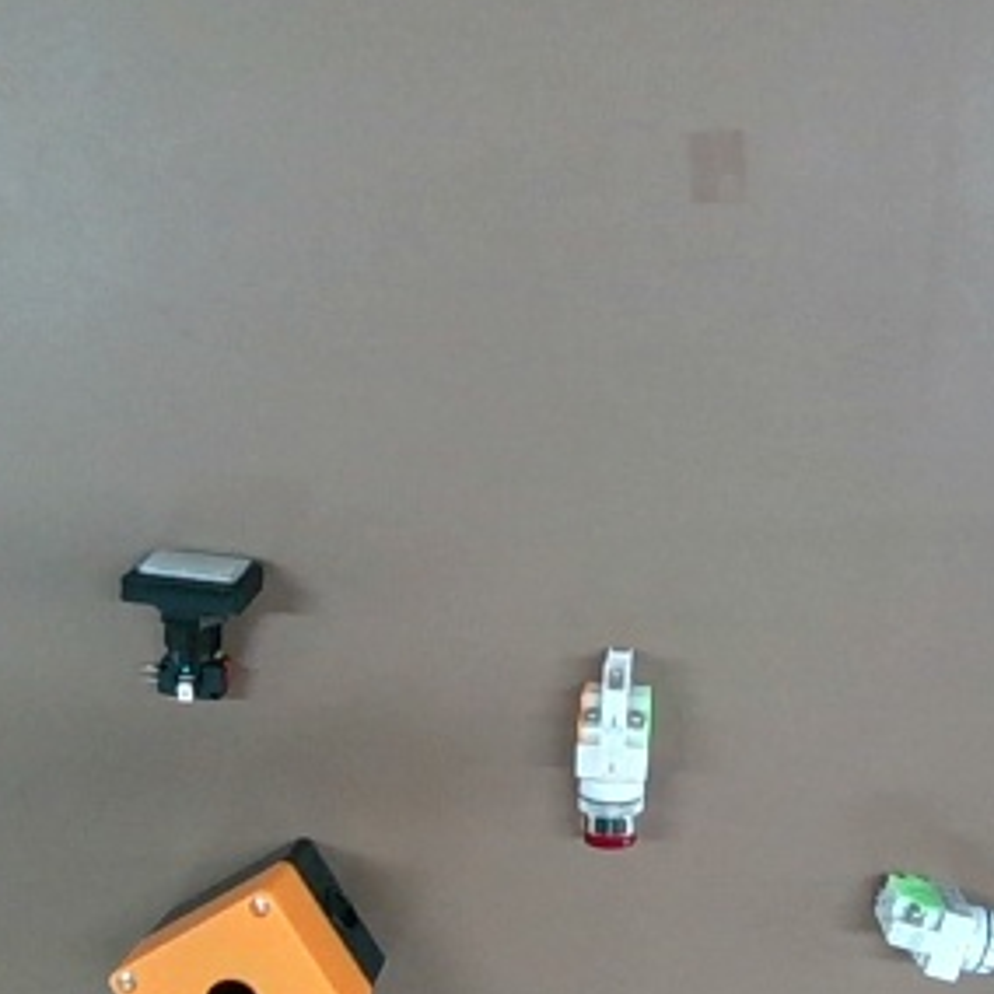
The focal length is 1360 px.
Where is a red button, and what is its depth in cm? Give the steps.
Pixel: (617, 754)
Edges: (614, 649), (614, 848)
Size in the image = 848 - 649 = 199 px
True size ~ 8.4 cm
Distance from the camera = focal length * true size / size in the image = 1360 * 8.4 / 199 = 57.4 cm
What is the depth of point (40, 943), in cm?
60.8
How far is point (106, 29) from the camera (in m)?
0.56
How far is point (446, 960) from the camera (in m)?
0.61
